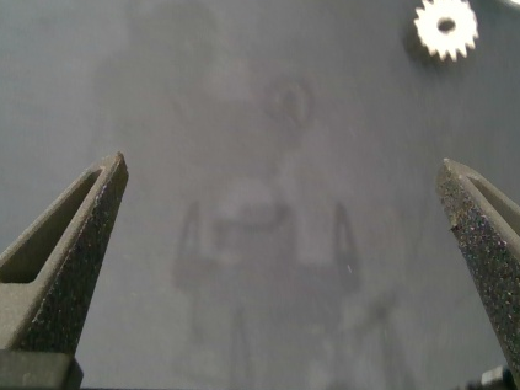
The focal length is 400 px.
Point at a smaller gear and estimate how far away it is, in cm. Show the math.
Pixel: (446, 22)
Edges: (414, 24), (475, 28)
Size in the image = sqrt((475 - 414)^2 + (28 - 24)^2) = 61 px
Physical size: about 4.3 cm
Depth = focal length * physical size / size in the image = 400 * 4.3 / 61 = 28.2 cm
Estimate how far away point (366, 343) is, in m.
0.292
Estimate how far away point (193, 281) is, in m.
0.294
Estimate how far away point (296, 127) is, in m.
0.298
